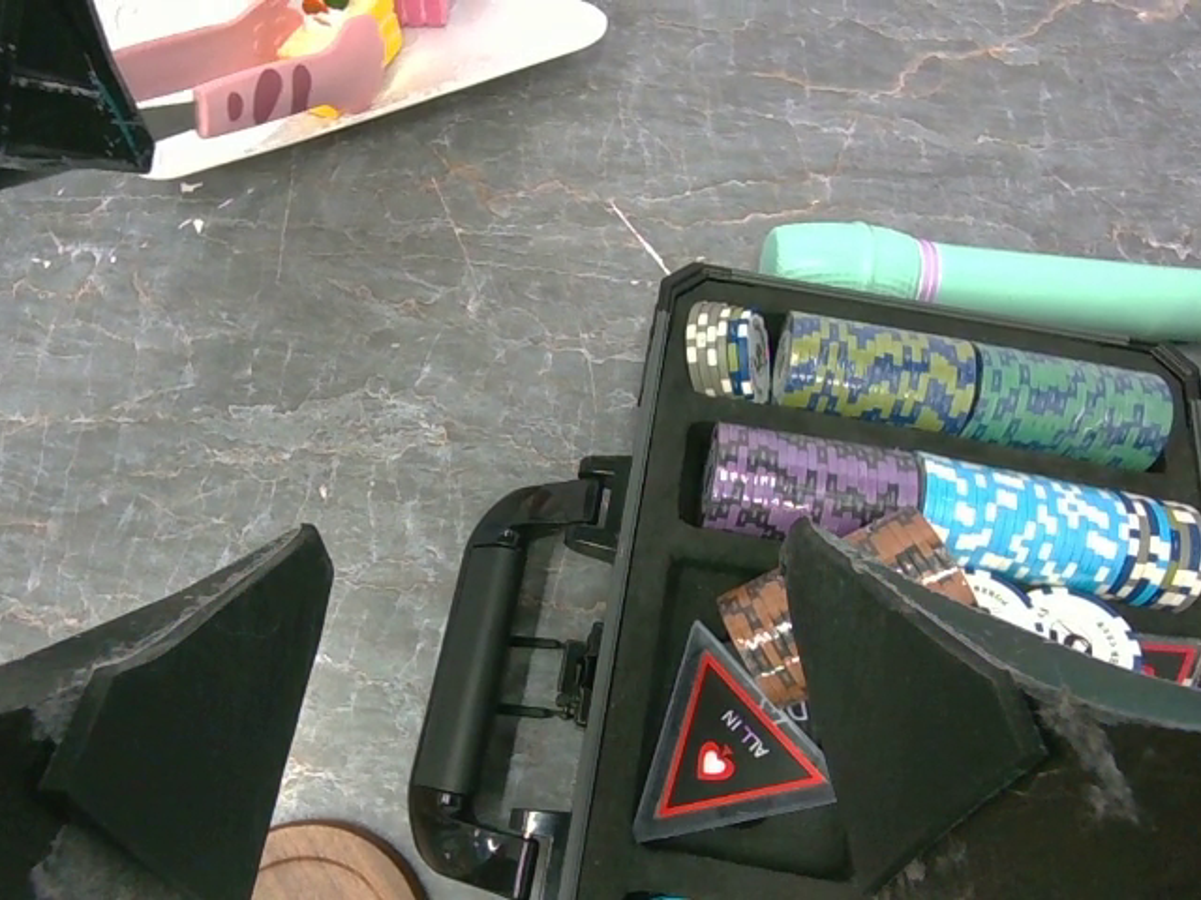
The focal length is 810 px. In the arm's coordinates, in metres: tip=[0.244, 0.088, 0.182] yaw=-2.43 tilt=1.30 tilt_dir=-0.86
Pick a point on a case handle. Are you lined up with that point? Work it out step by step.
Case handle: pixel (481, 657)
Going straight down, the gripper lands at: (556, 661)
Error right in the picture ≈ -0.027 m
Error up in the picture ≈ 0.006 m
Picture right, in the arm's axes = (cos(yaw), sin(yaw)) = (cos(-2.43), sin(-2.43)) = (-0.757, -0.653)
Picture up, in the arm's axes = (-sin(yaw), cos(yaw)) = (0.653, -0.757)
Move = error right * picture right + error up * picture up = -0.027 * (-0.757, -0.653) + 0.006 * (0.653, -0.757) = (0.024, 0.013) m
New position = tip + move = (0.244, 0.088) + (0.024, 0.013) = (0.268, 0.101) m
Length of the move = sqrt(0.024^2 + 0.013^2) = 0.027 m
Lined up (within 0.02 m)? 0.027 >= 0.02, so no
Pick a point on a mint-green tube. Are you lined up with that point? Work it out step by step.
Mint-green tube: pixel (1010, 282)
Going straight down, the gripper lands at: (556, 661)
Error right in the picture ≈ 0.192 m
Error up in the picture ≈ 0.160 m
Picture right, in the arm's axes = (cos(yaw), sin(yaw)) = (cos(-2.43), sin(-2.43)) = (-0.757, -0.653)
Picture up, in the arm's axes = (-sin(yaw), cos(yaw)) = (0.653, -0.757)
Move = error right * picture right + error up * picture up = 0.192 * (-0.757, -0.653) + 0.160 * (0.653, -0.757) = (-0.041, -0.246) m
New position = tip + move = (0.244, 0.088) + (-0.041, -0.246) = (0.203, -0.158) m
Length of the move = sqrt((-0.041)^2 + (-0.246)^2) = 0.249 m
Lined up (within 0.02 m)? 0.249 >= 0.02, so no
